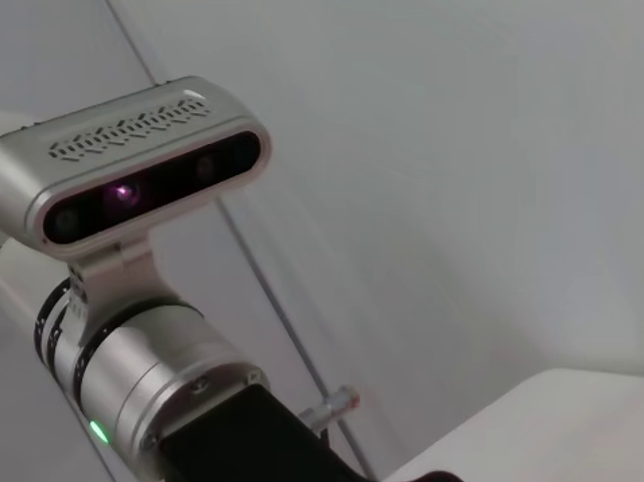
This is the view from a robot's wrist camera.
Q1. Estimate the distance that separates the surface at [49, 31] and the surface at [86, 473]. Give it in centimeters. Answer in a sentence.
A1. The actual distance between the surface at [49, 31] and the surface at [86, 473] is close to 60.5 cm.

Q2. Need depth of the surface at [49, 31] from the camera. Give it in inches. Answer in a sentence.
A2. The distance between the lens and the surface at [49, 31] is 45.5 in.

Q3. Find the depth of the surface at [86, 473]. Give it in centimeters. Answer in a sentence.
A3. Looking through the camera, the surface at [86, 473] is about 109.5 cm away.

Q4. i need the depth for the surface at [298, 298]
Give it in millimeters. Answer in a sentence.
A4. The z-distance from the camera to the surface at [298, 298] is 1204 mm.

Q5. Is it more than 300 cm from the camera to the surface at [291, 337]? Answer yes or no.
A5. no

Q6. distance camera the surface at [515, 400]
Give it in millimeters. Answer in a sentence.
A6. The estimated depth of the surface at [515, 400] from the camera is 729 mm.

